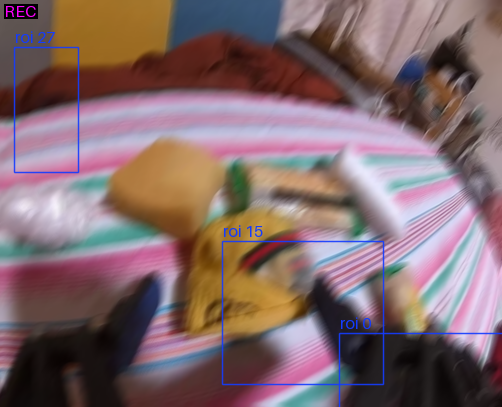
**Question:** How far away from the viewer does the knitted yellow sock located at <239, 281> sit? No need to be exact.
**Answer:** 10 cm.

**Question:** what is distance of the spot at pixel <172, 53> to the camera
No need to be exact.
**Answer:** 33 cm.

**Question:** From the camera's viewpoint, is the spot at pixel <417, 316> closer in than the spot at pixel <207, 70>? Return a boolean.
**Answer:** True

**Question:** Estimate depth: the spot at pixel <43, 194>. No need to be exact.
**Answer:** 9 cm.

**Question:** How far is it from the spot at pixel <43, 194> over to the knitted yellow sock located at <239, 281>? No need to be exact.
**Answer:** 12 cm.

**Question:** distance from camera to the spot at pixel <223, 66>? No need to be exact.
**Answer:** 36 cm.

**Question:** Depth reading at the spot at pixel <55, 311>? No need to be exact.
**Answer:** 9 cm.

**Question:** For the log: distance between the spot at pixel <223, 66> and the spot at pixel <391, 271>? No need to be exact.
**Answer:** 40 cm.

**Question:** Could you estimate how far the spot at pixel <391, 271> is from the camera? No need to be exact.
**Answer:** 16 cm.

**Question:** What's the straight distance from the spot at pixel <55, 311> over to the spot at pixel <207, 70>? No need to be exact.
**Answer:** 37 cm.

